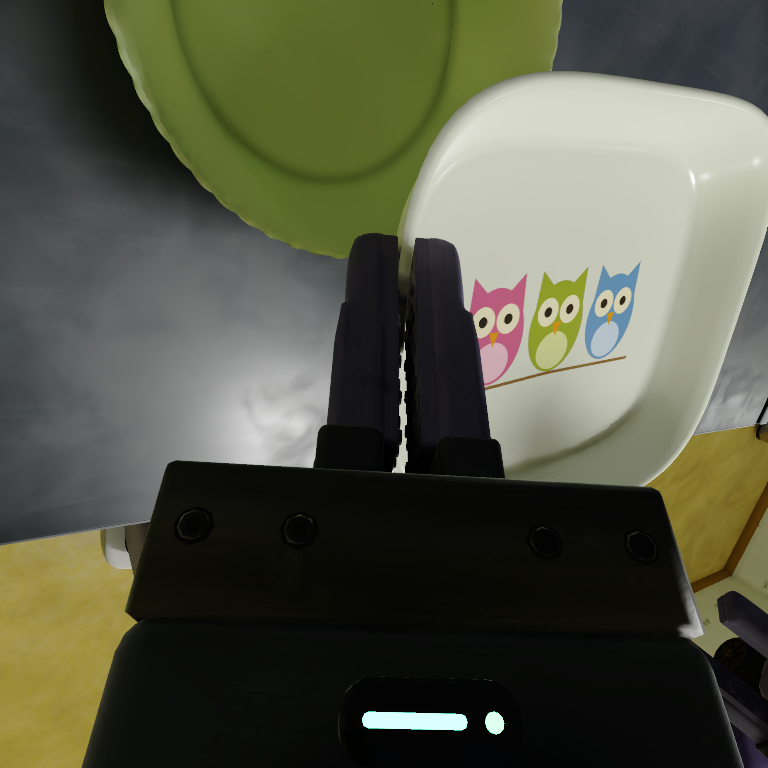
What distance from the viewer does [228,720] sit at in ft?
0.174

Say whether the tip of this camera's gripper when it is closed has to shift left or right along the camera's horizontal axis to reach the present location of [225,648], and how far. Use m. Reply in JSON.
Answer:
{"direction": "left", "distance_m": 0.021}

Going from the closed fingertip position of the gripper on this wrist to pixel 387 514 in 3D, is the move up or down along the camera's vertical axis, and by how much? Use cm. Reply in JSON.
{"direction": "down", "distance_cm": 4.6}

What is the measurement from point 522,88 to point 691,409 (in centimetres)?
15.8

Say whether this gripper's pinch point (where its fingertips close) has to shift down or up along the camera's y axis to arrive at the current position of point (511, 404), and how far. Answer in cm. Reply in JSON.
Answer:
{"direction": "down", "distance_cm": 3.6}

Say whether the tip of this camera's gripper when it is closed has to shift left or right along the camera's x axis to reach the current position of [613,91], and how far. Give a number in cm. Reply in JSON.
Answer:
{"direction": "right", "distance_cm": 5.0}

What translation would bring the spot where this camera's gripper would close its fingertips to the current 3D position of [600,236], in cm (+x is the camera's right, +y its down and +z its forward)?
(6.6, -1.9, 4.4)

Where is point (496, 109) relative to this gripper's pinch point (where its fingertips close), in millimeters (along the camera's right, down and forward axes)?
(20, -30, -13)

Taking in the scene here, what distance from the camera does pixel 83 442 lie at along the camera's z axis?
0.220m

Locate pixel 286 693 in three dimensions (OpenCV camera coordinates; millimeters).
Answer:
(-10, 32, 55)

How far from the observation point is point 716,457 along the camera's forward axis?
3.623 m

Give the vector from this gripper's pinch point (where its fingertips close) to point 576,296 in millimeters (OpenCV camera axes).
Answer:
(60, 0, 49)

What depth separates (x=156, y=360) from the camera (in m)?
0.222

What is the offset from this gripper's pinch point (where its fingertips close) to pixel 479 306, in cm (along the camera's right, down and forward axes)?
(2.4, 0.6, 2.8)

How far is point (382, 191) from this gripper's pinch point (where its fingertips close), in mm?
114

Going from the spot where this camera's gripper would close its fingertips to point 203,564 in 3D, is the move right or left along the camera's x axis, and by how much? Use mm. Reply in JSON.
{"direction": "left", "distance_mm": 26}

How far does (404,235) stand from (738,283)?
15.0 centimetres

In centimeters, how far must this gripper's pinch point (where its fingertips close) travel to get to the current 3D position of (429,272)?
1.6

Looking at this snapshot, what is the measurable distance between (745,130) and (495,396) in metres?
0.111

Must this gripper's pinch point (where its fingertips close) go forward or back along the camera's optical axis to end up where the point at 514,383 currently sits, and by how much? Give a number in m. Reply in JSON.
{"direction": "forward", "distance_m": 0.050}
